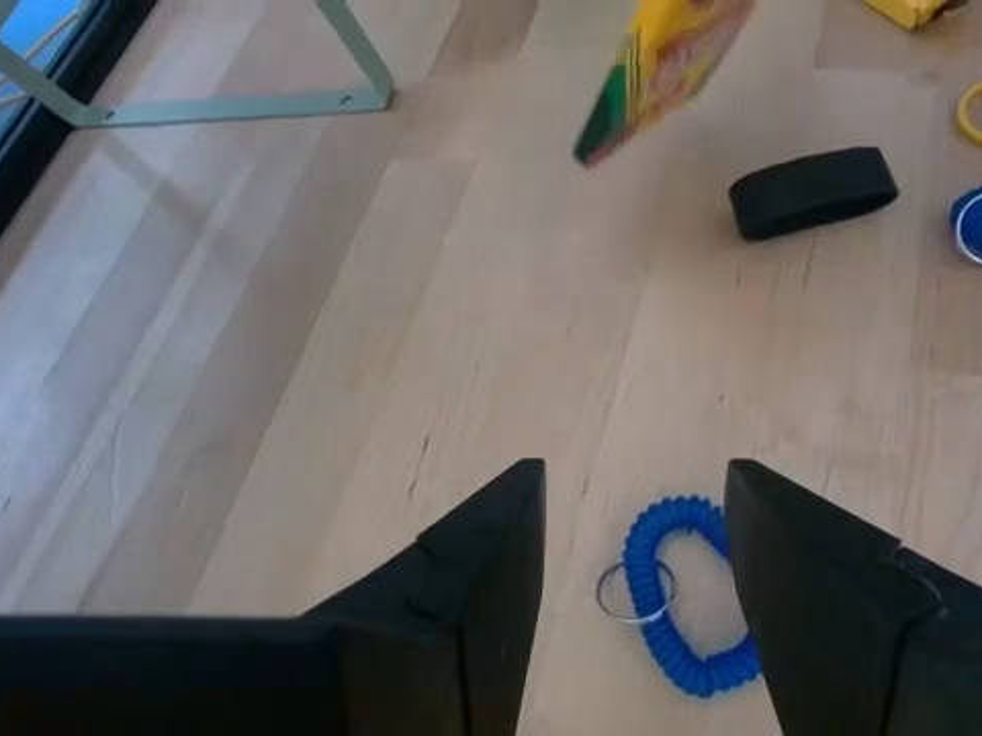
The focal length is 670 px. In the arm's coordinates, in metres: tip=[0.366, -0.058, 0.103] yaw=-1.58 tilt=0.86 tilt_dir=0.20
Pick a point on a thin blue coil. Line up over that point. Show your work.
Thin blue coil: pixel (719, 673)
Spot straight below the gripper: (688, 597)
Offset right in the image ≈ 0.007 m
Offset up in the image ≈ -0.023 m
Image right, in the arm's axes = (cos(yaw), sin(yaw)) = (cos(-1.58), sin(-1.58)) = (-0.009, -1.000)
Image up, in the arm's axes = (-sin(yaw), cos(yaw)) = (1.000, -0.009)
Move = offset right * image right + offset up * image up = 0.007 * (-0.009, -1.000) + (-0.023) * (1.000, -0.009) = (-0.023, -0.007) m
Goal = tip + move = (0.366, -0.058) + (-0.023, -0.007) = (0.343, -0.065) m
Length of the move = sqrt((-0.023)^2 + (-0.007)^2) = 0.024 m
Lined up already (within 0.02 m)? 0.024 >= 0.02, so no
